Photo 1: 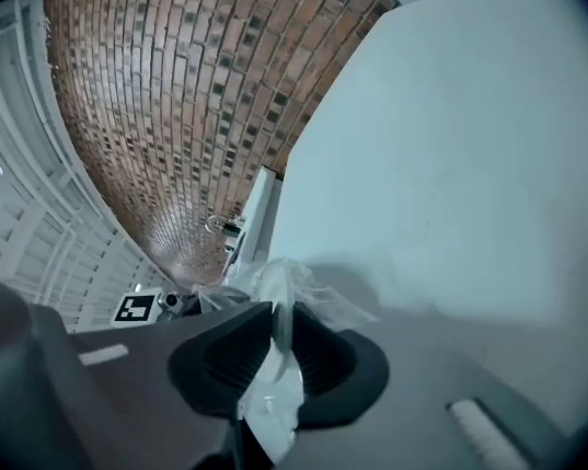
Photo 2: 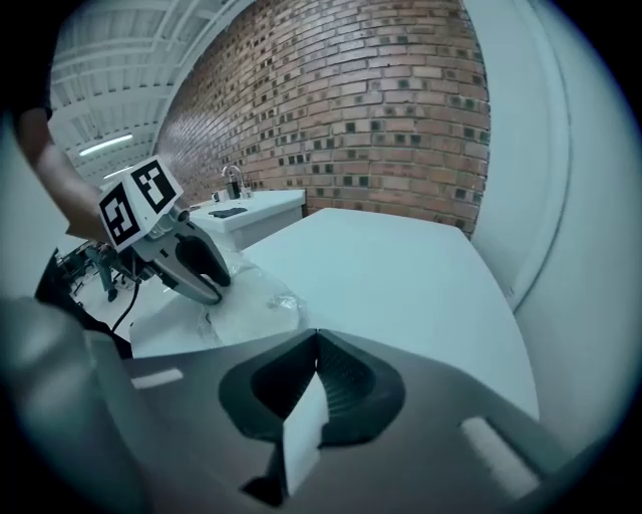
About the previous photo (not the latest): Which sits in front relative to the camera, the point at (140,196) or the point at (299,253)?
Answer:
the point at (299,253)
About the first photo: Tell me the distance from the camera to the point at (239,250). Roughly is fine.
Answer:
60 cm
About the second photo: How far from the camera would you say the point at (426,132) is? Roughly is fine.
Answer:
41 cm
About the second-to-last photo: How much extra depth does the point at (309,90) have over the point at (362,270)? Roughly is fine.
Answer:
33 cm
